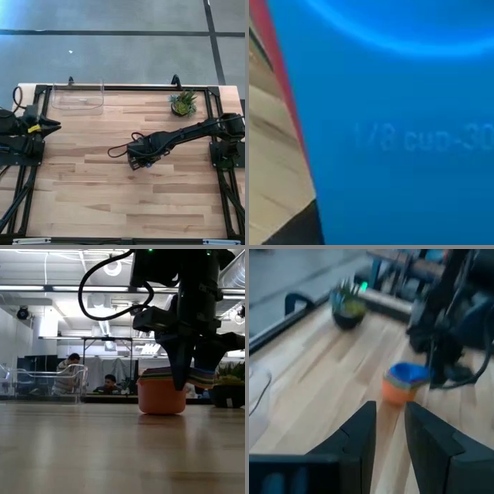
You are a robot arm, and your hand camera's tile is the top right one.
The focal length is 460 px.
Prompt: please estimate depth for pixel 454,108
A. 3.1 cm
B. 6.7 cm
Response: B.

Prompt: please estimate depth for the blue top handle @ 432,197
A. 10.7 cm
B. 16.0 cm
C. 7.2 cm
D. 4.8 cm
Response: C.

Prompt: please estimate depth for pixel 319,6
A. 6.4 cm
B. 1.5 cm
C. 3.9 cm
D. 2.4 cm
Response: A.

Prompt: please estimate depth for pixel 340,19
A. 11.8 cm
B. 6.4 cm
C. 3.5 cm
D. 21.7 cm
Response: B.

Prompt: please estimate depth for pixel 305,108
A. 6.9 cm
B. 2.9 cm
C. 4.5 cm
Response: A.

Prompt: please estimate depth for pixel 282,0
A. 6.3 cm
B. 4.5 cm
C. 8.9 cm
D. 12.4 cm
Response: A.

